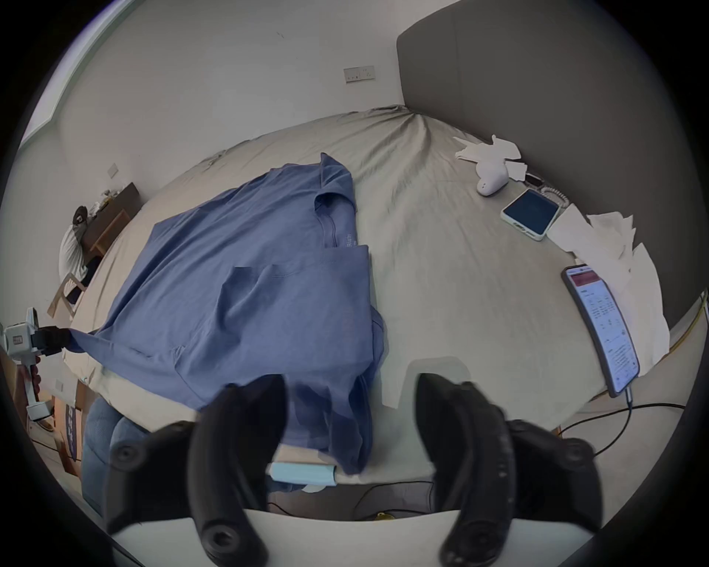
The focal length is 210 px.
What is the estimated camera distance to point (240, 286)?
21.8 centimetres

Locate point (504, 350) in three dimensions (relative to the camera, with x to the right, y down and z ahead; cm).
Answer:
(13.1, 5.8, 14.8)

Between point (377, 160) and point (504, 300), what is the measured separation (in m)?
0.380

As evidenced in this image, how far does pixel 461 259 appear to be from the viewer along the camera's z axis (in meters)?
0.213

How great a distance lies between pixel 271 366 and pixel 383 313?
0.363 ft

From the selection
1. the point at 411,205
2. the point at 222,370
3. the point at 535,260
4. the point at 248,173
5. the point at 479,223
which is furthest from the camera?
the point at 248,173

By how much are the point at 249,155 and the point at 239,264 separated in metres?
0.752

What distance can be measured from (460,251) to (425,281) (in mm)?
63

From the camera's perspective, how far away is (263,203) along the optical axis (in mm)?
351

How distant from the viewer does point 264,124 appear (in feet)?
3.305

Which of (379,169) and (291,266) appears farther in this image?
(379,169)

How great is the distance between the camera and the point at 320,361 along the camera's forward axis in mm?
159

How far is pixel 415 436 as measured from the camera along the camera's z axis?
0.125m

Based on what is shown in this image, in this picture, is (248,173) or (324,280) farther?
(248,173)

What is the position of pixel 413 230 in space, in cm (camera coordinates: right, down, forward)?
(7.3, -6.6, 24.9)

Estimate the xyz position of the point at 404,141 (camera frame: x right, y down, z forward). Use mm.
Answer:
(135, -383, 471)

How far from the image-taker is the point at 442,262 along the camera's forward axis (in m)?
0.214

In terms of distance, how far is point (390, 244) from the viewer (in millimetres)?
241

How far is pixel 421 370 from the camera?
0.508ft

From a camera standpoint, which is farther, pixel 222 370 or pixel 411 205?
pixel 411 205

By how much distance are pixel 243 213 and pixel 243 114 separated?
1.200 meters

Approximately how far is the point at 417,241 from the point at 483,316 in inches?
4.46

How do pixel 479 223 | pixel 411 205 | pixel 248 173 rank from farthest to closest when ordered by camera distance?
pixel 248 173
pixel 411 205
pixel 479 223
